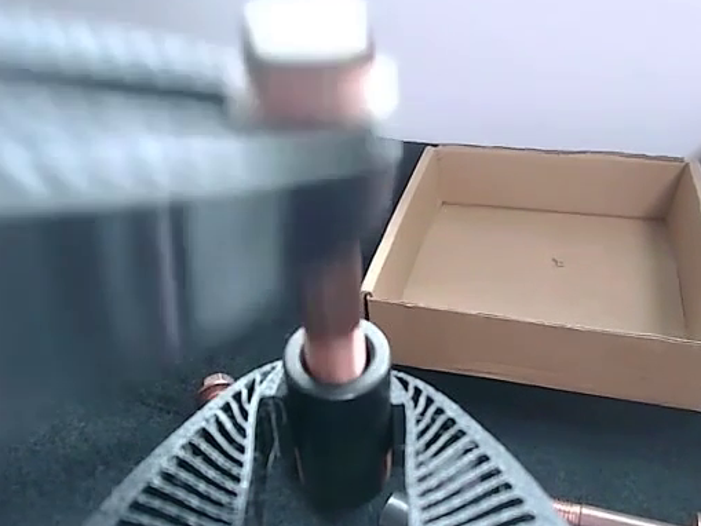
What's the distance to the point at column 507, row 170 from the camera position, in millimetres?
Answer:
388 millimetres
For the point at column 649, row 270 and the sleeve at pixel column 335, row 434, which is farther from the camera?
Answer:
the point at column 649, row 270
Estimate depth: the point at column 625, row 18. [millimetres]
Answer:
386 millimetres
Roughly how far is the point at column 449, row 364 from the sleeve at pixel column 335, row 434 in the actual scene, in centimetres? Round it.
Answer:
18 centimetres
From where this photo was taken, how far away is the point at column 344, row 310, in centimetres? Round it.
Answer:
10 centimetres
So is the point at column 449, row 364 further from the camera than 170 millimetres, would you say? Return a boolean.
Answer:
true
